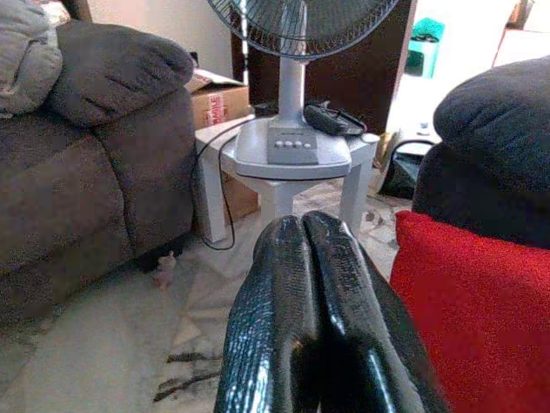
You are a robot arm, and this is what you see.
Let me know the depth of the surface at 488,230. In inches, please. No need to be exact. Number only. 19
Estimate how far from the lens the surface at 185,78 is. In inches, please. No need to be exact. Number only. 29
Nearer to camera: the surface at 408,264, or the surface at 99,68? surface at 408,264
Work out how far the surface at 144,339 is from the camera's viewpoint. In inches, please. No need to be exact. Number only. 30
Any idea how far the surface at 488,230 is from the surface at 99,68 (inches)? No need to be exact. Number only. 27
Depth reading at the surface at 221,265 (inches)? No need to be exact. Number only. 37
